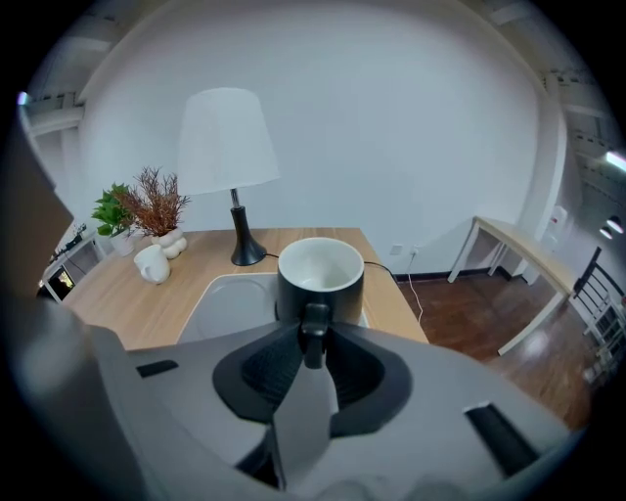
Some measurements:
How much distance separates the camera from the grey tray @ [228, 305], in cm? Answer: That's 25 centimeters.
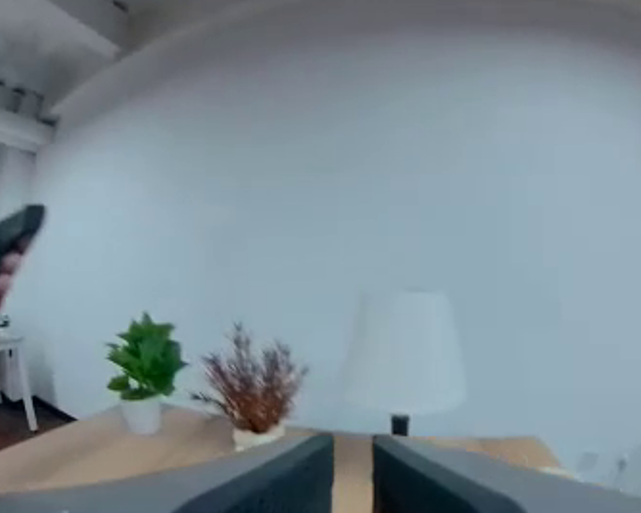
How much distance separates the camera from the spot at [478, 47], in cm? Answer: That's 104 centimeters.
